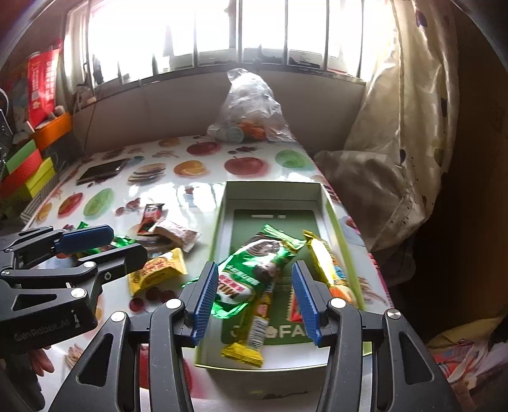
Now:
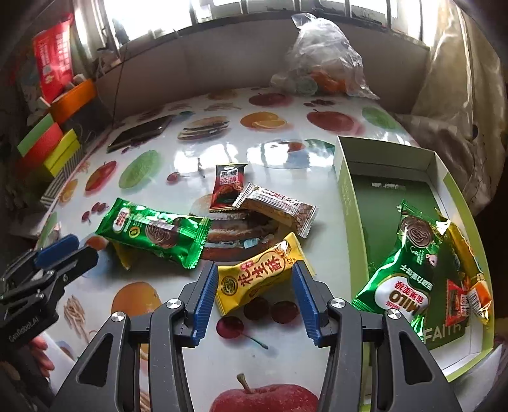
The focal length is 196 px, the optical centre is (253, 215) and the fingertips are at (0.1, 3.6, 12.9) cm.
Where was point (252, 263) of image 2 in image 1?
[149, 263]
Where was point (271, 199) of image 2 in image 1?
[169, 227]
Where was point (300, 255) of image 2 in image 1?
[179, 261]
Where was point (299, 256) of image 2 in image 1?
[178, 262]
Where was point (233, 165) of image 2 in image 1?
[156, 204]
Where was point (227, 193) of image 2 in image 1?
[148, 223]
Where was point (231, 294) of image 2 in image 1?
[137, 282]
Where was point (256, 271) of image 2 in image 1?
[150, 267]
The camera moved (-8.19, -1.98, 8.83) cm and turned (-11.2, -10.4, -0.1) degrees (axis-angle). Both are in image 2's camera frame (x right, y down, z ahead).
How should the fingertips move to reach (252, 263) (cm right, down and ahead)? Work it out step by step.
In image 1: (149, 263)
Lens distortion: too large to triangulate
Depth: about 13.6 cm
Right of the camera = (x - centre x) * depth / focal length = (252 - 253) * 13.6 / 196 = -0.1 cm
Down from the camera = (y - centre y) * depth / focal length = (263 - 215) * 13.6 / 196 = 3.3 cm
From the fingertips = (right, down, depth) - fingertips = (-0.1, 3.3, 13.6) - (0.1, 3.6, 12.9) = (-0.2, -0.3, 0.7) cm
Between the fingers? maybe
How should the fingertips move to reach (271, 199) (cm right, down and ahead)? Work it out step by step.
In image 1: (169, 227)
Lens distortion: too large to triangulate
Depth: about 17.1 cm
Right of the camera = (x - centre x) * depth / focal length = (271 - 253) * 17.1 / 196 = 1.6 cm
Down from the camera = (y - centre y) * depth / focal length = (199 - 215) * 17.1 / 196 = -1.4 cm
From the fingertips = (right, down, depth) - fingertips = (1.6, -1.4, 17.1) - (0.1, 3.6, 12.9) = (1.5, -5.0, 4.2) cm
Between the fingers? no
